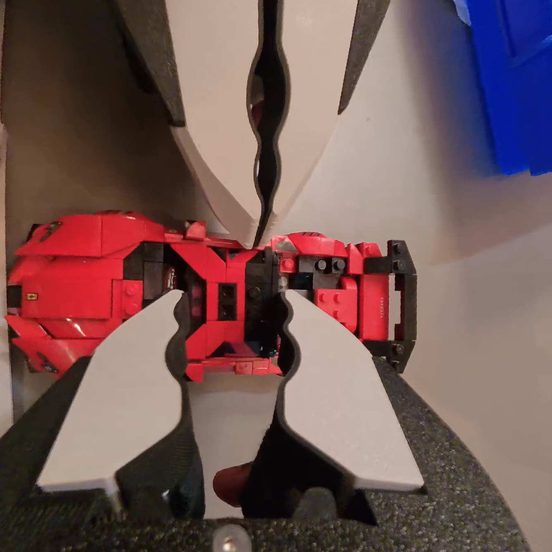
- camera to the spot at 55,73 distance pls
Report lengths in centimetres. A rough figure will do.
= 15
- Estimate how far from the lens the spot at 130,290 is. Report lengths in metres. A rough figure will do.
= 0.13
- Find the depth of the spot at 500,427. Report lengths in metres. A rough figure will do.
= 0.25
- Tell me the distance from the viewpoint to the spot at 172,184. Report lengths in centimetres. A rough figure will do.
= 17
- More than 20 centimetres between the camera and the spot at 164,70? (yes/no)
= no
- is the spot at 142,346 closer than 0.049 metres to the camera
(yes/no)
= no
